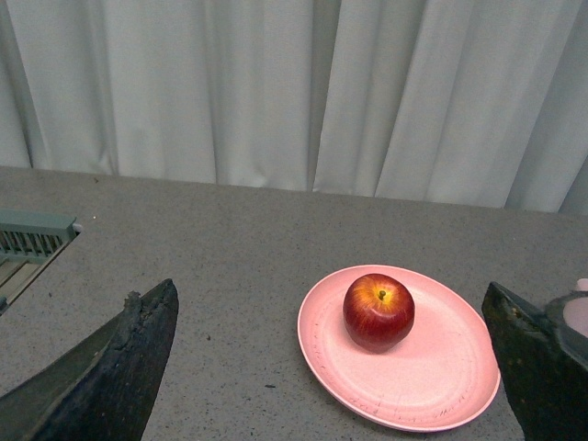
To get the apple @ (378, 303) farther from the gripper, should someone slide it left or right in the camera image?
Answer:
right
If this photo were mirrored side-to-side, on which side of centre would the plate @ (435, 380) be: right or left?
Answer:
left
Want the plate @ (435, 380) farther from the image centre? Push it from which side, left or right?
Answer:
left
